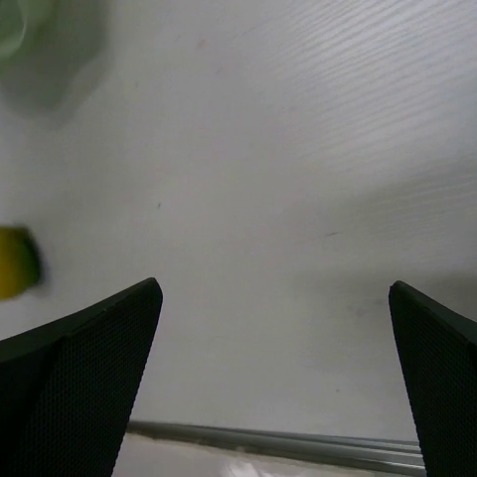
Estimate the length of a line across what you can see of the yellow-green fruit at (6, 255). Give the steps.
True span ≈ 7.1 cm
Endpoints: (6, 227), (6, 299)
Apparent span = 299 - 227 = 72 px
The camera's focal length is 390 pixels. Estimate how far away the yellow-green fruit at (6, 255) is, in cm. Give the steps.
Depth = focal length * true span / apparent span = 390 * 7.1 / 72 = 38.5 cm
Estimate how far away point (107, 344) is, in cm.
10.7
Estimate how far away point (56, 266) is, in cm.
38.9
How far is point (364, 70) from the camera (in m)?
0.209
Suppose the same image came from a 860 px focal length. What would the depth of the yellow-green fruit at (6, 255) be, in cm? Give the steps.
Depth = focal length * true span / apparent span = 860 * 7.1 / 72 = 84.8 cm
